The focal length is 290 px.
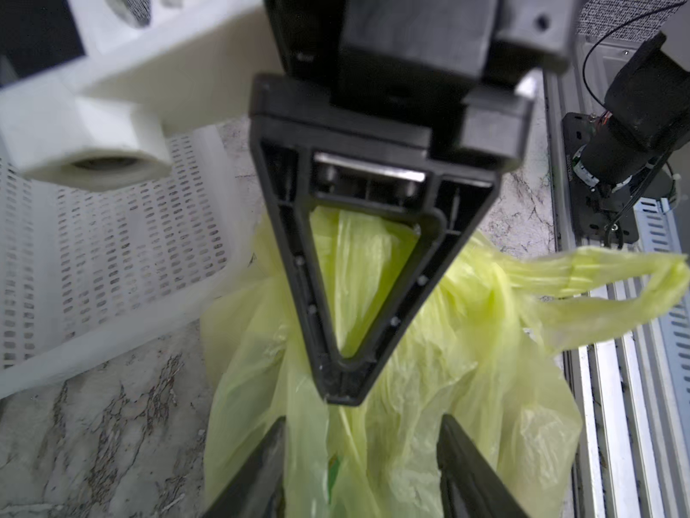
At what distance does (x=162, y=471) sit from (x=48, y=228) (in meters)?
0.29

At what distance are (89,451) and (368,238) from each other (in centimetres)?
32.4

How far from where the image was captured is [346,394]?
0.09m

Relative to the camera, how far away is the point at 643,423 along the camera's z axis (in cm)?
25.5

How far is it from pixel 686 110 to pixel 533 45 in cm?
34.8

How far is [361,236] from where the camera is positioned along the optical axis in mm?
90

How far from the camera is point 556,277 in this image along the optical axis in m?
0.10

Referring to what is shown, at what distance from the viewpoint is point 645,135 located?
0.27 metres

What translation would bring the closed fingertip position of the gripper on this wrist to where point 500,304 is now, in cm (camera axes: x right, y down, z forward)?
(5.0, -3.7, 0.5)

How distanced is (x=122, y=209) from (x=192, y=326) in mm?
172

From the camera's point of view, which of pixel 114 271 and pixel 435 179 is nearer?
pixel 435 179

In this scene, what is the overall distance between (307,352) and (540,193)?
0.40m

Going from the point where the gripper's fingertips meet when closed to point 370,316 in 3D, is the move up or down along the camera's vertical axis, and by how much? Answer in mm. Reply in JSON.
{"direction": "up", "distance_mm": 35}

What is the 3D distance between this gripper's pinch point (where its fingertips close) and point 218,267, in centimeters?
27.3

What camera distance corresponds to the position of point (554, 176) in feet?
1.24

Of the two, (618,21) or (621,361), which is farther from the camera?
(618,21)

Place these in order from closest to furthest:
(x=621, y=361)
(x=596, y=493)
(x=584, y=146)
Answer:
(x=596, y=493) < (x=621, y=361) < (x=584, y=146)

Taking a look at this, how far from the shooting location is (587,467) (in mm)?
243

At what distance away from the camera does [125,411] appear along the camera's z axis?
0.27 meters

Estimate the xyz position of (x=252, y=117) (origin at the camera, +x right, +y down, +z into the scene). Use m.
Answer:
(-0.020, -0.029, 0.065)

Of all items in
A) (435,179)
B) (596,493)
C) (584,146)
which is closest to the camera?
(435,179)

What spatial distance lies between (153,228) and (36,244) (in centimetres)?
11.8

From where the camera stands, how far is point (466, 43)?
52 millimetres

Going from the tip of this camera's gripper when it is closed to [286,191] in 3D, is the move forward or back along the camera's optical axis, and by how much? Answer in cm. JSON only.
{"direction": "back", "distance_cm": 2.2}

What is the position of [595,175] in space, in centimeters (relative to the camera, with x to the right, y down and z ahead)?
(31.0, -9.6, 34.2)

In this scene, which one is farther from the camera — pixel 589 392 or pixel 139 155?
pixel 589 392

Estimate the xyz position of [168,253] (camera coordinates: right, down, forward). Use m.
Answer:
(-0.196, -0.006, 0.333)
